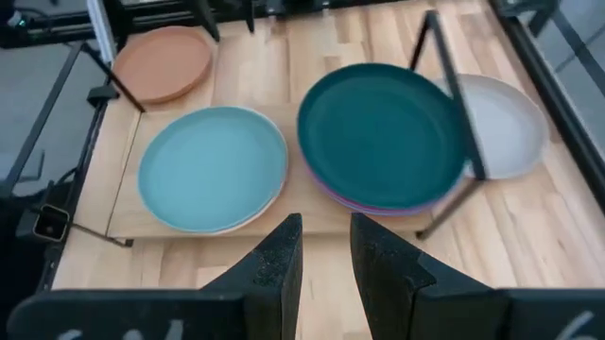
The estimated depth of the point at (119, 238) from the camera is 39 centimetres.
Given the point at (414, 100) and the magenta plate at (352, 204), the farther one from the lens is the point at (414, 100).
The distance between the lens and the point at (543, 253) is 37 centimetres.
